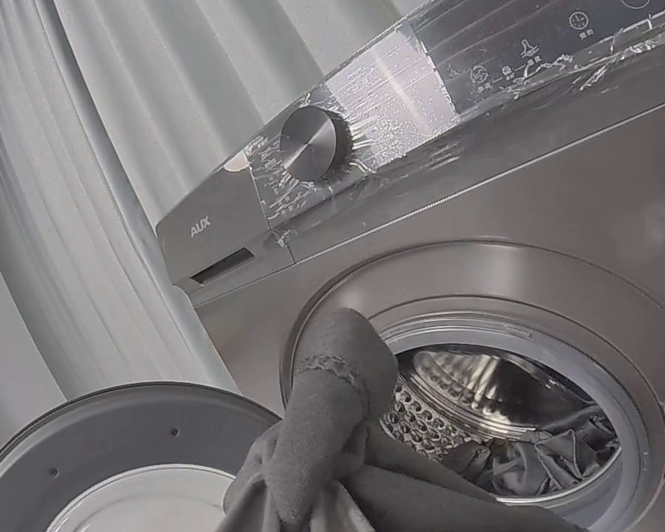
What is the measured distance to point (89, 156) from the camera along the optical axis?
123.6 centimetres

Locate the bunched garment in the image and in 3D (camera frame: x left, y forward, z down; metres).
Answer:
(344, 386), at (-0.003, 0.085, 0.027)

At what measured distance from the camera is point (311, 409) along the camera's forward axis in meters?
0.081

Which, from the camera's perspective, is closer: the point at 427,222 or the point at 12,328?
the point at 427,222

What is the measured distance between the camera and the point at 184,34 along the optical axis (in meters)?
0.862

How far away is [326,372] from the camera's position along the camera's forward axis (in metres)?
0.087

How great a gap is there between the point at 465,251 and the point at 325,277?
12.8cm

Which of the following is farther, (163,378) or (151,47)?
(163,378)

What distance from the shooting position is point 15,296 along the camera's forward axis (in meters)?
2.968

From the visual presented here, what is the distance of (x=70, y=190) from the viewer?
4.674ft

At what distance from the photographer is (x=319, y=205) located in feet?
1.040

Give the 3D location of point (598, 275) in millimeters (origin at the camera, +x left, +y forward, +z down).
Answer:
(-180, 232, 5)

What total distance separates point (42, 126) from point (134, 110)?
0.820 metres

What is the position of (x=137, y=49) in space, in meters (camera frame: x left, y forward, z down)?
(0.560, 0.944, -0.649)

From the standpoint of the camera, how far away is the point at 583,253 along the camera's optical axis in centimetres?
23.2

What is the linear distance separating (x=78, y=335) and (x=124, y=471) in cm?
229.1

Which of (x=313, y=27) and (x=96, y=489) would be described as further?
(x=313, y=27)

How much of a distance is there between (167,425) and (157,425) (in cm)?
1.1
